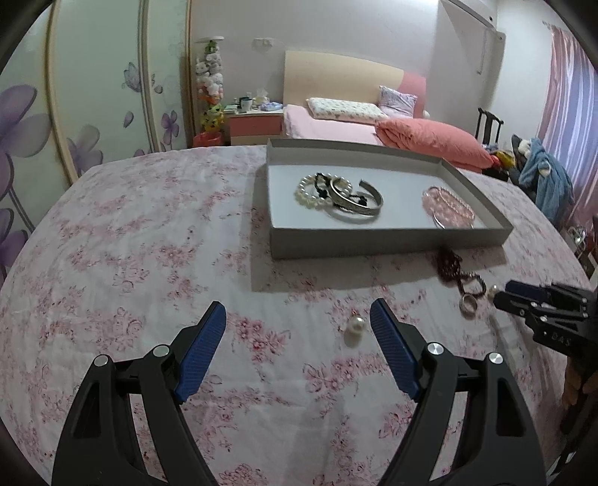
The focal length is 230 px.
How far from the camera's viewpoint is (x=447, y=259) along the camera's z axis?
0.652 feet

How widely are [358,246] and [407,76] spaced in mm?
2499

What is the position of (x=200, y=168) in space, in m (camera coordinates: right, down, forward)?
(-0.148, -0.112, 0.314)

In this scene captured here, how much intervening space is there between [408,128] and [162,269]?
1359 millimetres

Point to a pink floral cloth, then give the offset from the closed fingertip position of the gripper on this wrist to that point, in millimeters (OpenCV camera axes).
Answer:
(150, 243), offset (-149, -34, 67)

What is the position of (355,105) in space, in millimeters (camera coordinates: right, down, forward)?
(510, -1212, 1737)

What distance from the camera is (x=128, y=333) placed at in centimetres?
13.0

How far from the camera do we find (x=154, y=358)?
6.2 centimetres

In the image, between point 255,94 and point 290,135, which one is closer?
point 290,135

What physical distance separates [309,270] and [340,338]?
0.065 m

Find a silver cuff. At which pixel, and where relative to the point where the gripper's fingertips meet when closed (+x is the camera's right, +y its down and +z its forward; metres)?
(361, 208), offset (0.068, -0.072, 0.110)

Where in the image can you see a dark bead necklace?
[450,264]

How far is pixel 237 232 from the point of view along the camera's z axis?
218mm

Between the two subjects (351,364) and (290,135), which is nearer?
(351,364)

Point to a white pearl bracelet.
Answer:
[312,193]

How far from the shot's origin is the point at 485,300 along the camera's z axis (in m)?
0.173

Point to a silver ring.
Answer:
[468,304]

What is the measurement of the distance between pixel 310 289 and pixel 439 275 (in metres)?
0.131

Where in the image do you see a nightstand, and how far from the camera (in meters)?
[254, 123], 1.722 meters

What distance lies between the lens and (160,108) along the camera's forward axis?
1.194 meters

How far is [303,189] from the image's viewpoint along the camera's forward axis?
0.265m

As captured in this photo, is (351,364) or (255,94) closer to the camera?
(351,364)

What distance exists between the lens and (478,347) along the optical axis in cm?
13.8
